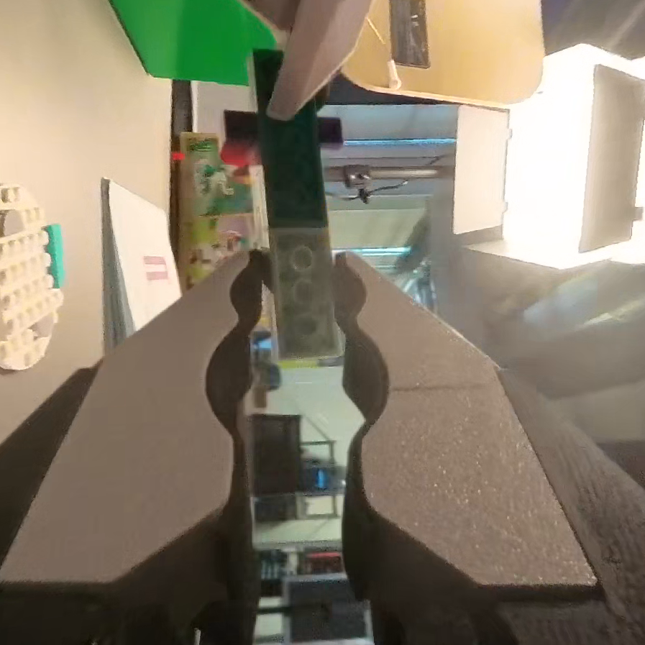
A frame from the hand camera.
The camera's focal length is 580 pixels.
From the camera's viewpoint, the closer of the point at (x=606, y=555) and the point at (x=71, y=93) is the point at (x=606, y=555).
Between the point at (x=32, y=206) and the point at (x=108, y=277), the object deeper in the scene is the point at (x=108, y=277).
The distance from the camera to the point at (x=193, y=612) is 7.5 cm.
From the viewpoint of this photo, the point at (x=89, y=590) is 6.3 cm away.
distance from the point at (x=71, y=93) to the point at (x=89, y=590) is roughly 25.8 cm
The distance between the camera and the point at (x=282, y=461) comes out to 334.9 cm.
